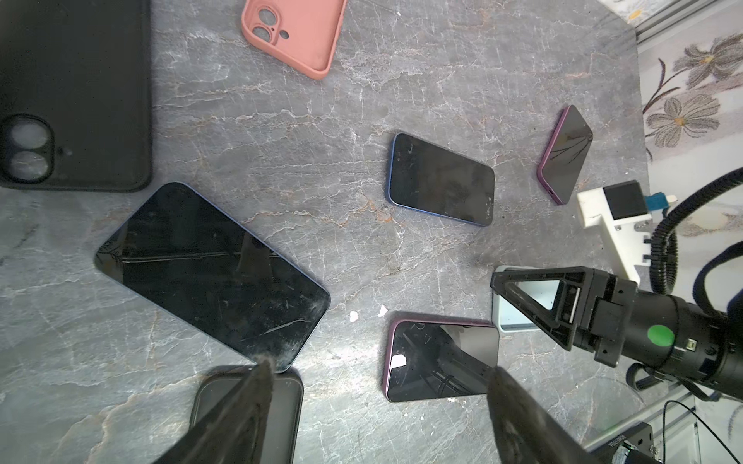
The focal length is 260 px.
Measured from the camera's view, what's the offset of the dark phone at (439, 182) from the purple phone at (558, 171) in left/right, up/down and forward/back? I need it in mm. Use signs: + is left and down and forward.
[+197, +32, -100]
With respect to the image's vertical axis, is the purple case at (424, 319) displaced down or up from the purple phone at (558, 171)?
down
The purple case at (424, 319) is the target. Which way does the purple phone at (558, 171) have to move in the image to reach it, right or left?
left
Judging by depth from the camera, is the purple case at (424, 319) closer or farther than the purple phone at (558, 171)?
closer
